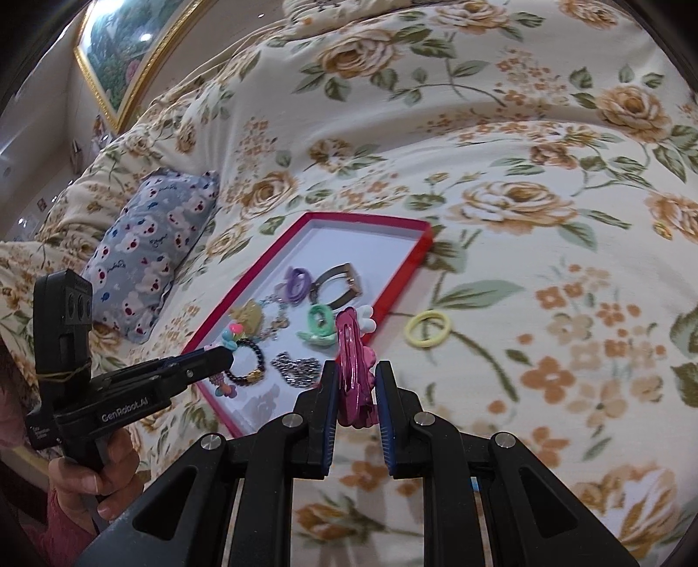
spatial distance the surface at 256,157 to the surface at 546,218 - 603mm.
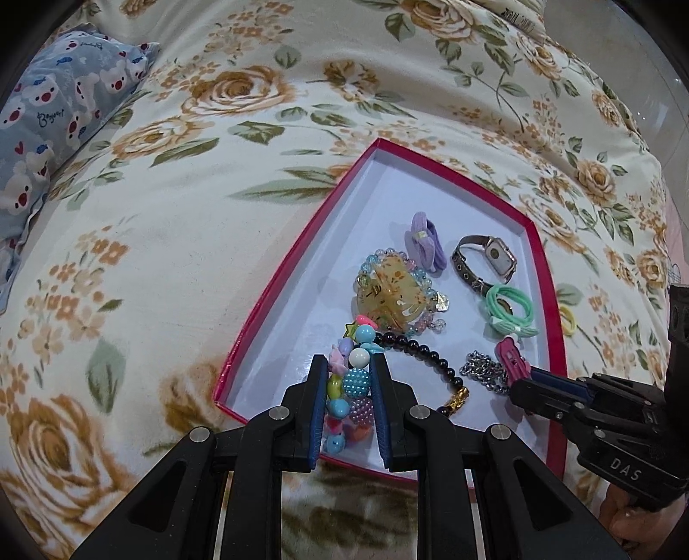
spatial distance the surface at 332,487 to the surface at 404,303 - 117mm.
